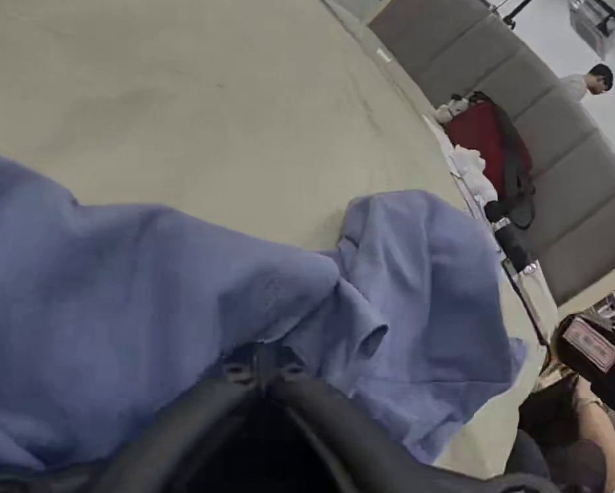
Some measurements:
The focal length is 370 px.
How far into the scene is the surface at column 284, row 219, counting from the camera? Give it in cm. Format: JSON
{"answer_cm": 21.1}

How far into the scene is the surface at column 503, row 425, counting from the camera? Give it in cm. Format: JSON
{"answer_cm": 30.6}

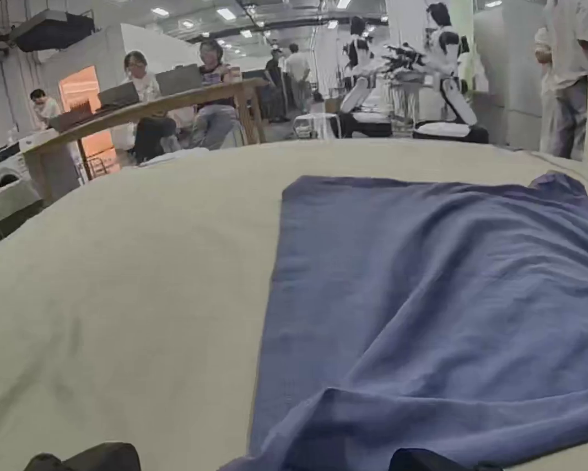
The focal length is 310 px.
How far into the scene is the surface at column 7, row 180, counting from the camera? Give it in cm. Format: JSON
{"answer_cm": 178.1}

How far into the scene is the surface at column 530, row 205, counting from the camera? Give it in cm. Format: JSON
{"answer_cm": 40.6}

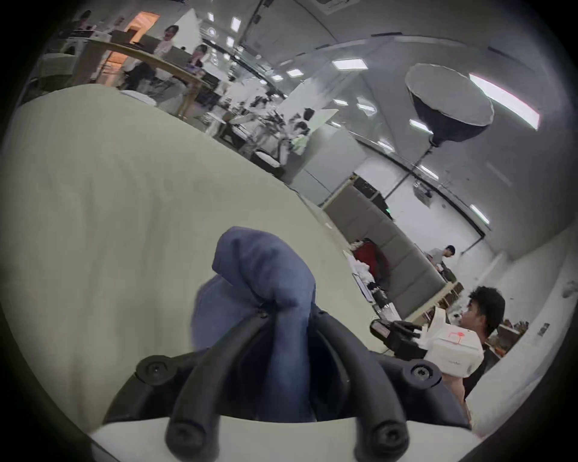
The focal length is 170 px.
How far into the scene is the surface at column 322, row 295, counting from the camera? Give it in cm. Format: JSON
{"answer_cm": 45.0}

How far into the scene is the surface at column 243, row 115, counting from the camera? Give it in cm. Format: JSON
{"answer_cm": 295.8}

